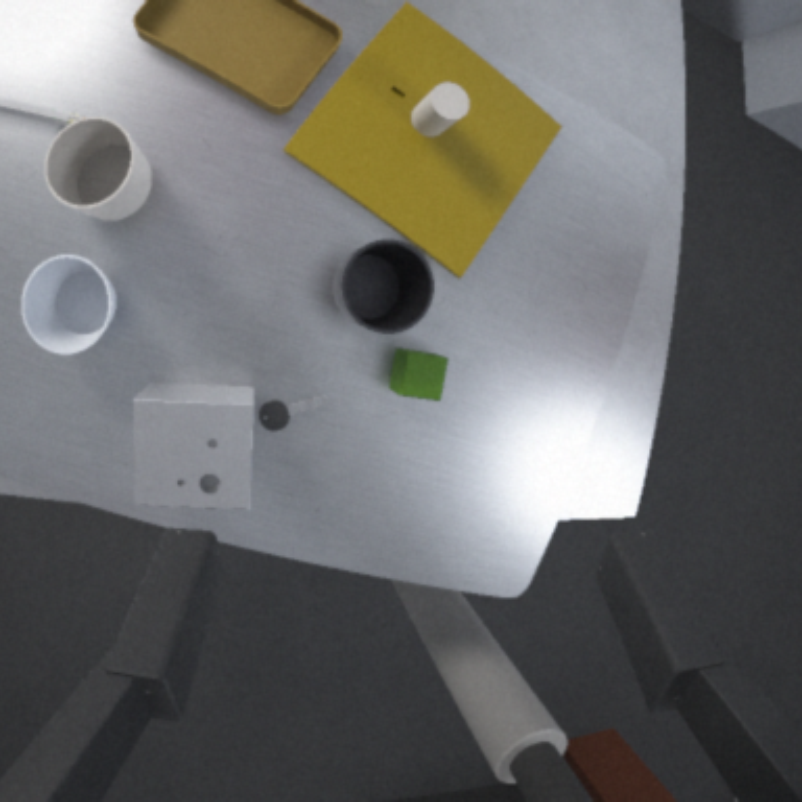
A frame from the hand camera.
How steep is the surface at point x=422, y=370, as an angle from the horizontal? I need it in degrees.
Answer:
0
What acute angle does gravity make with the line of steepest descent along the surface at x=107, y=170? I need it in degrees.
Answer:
90
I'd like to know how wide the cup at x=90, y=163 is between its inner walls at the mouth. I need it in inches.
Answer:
2
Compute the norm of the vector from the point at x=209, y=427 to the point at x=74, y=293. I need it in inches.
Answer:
6
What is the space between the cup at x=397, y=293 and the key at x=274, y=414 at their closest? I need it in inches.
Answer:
2
